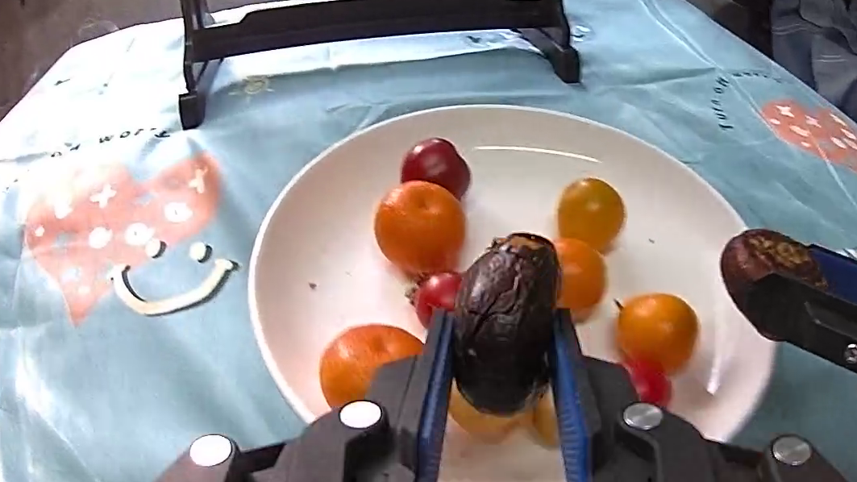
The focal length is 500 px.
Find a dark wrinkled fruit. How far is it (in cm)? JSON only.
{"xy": [505, 304], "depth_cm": 11.0}
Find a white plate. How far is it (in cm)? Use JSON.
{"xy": [322, 279], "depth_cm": 23.5}
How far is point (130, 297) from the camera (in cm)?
20.9
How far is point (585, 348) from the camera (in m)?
0.221
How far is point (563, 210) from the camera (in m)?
0.260
